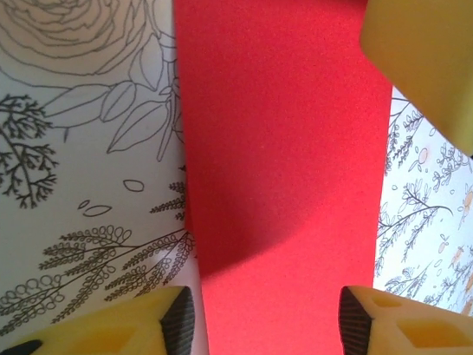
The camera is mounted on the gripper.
| gripper-frame vertical shift to the paper at 82,187 (cm; use signs: + is up) | 3.6 |
| gripper-frame vertical shift to the red sheet at 287,105 (cm; positive means up) | 4.6 |
| the paper at 82,187 camera distance (cm) | 7.7 |
| fingers to the red sheet at 287,105 forward along the tool axis (cm) | 3.6 |
| hand lateral shift for the paper at 82,187 (cm; positive means right) | -4.3 |
